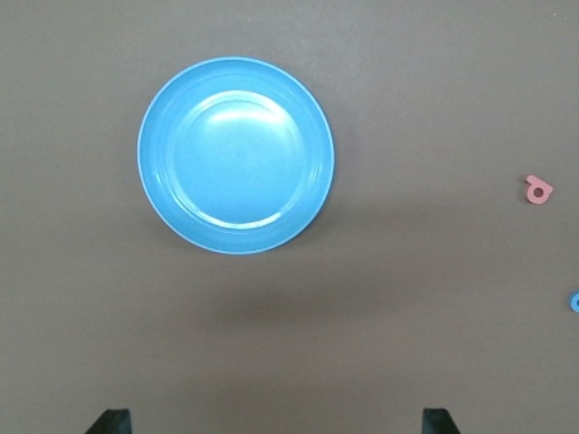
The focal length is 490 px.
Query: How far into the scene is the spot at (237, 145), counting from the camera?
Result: around 520 mm
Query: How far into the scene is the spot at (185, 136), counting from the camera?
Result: around 518 mm
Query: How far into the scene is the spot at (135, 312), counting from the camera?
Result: around 559 mm
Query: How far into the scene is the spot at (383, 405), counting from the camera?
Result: around 574 mm
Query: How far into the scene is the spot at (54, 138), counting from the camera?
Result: around 526 mm
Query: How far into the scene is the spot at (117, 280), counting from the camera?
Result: around 553 mm
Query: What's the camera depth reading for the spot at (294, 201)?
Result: around 524 mm
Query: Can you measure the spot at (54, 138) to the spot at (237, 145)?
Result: around 192 mm
